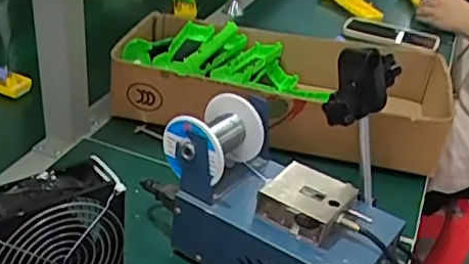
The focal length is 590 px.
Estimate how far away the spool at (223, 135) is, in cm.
52.5
